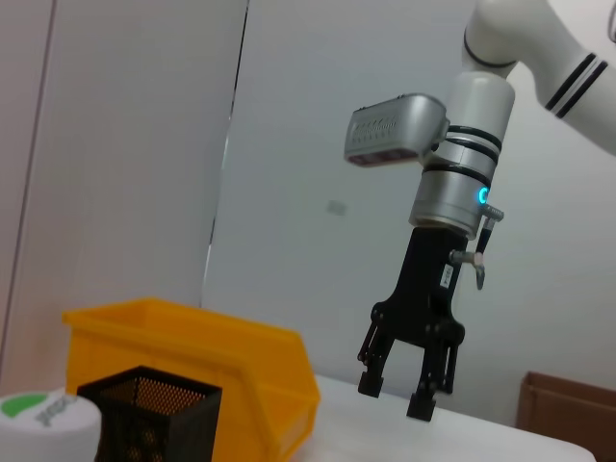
Using depth, how far is the spot at pixel x=474, y=299 from the spot at pixel x=608, y=422? Round it. Use a full sentence.
=> The estimated distance from the spot at pixel x=608, y=422 to the spot at pixel x=474, y=299 is 0.7 meters.
Using depth, how far is the spot at pixel x=526, y=183 from the spot at pixel x=47, y=245? Round it. Use a full sentence.
=> The estimated distance from the spot at pixel x=47, y=245 to the spot at pixel x=526, y=183 is 2.4 meters.
Using depth, how far is the spot at pixel x=550, y=393 from the spot at pixel x=103, y=78? Round it. Use a full sentence.
=> The estimated distance from the spot at pixel x=103, y=78 to the spot at pixel x=550, y=393 is 2.3 meters.
I want to know how far the spot at pixel x=117, y=140 is from the camera. Round it. Use a full sentence.
=> The estimated depth of the spot at pixel x=117, y=140 from the camera is 0.7 meters.
Estimate how far from the lens the spot at pixel x=47, y=245 is. Round it. Use a full sentence.
=> Along the camera's viewing axis, the spot at pixel x=47, y=245 is 0.6 meters out.
